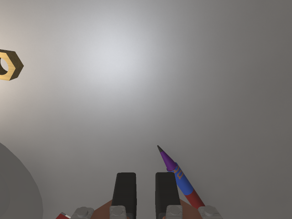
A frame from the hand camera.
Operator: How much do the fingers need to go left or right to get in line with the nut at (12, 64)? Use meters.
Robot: 0.091 m left.
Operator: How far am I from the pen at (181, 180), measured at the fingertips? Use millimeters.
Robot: Approx. 65 mm.
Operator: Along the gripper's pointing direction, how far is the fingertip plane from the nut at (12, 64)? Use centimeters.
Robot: Approx. 5.1 cm.
